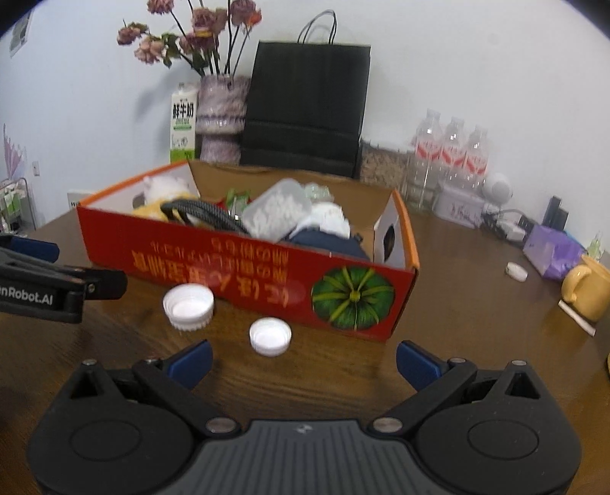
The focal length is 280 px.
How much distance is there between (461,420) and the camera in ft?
0.17

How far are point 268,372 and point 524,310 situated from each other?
0.32 metres

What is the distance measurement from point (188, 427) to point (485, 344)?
0.27 m

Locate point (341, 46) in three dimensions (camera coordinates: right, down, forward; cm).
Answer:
(7.1, -46.2, 43.4)

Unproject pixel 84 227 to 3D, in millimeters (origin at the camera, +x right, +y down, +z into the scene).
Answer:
(-236, -50, 230)

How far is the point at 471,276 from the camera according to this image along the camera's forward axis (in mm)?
341

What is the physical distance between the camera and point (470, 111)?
51.4cm

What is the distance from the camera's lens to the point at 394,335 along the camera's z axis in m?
0.23

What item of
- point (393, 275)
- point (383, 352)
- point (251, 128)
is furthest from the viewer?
point (251, 128)

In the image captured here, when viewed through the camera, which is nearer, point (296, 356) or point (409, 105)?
point (296, 356)

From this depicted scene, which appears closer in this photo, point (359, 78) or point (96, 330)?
point (96, 330)

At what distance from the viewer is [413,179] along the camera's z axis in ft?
1.76

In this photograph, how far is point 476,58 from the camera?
1.428ft

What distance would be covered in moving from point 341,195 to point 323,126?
24.0 centimetres

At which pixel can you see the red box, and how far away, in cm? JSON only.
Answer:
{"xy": [244, 267], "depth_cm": 20.7}

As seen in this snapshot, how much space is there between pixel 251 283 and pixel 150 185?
0.20m

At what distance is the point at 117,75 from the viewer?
25.10 inches

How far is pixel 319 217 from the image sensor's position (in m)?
0.25

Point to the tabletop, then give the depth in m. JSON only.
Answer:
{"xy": [458, 305], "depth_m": 0.280}
